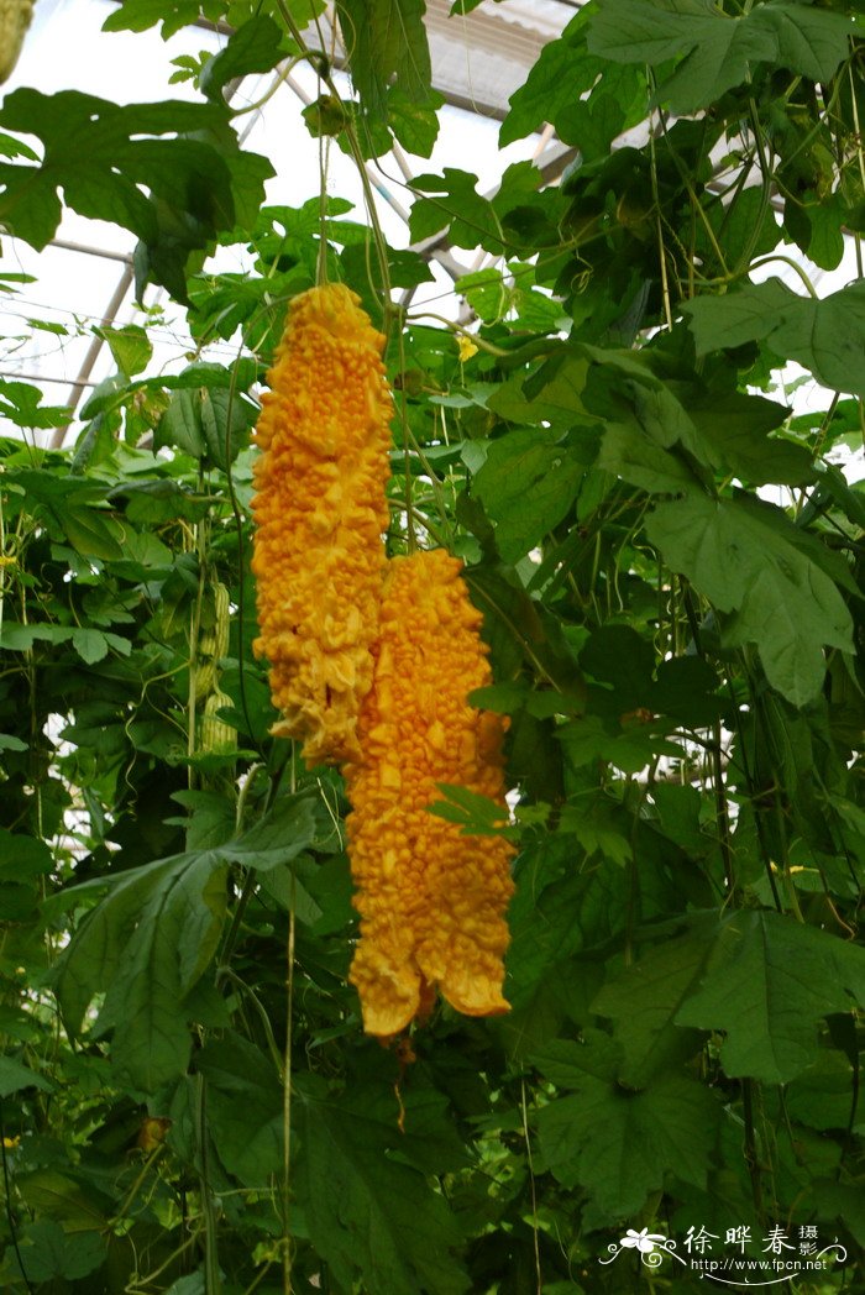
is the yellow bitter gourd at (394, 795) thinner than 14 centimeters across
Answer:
Yes.
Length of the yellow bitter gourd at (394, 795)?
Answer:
24.2 centimeters.
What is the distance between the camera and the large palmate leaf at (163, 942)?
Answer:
113.0 centimeters.
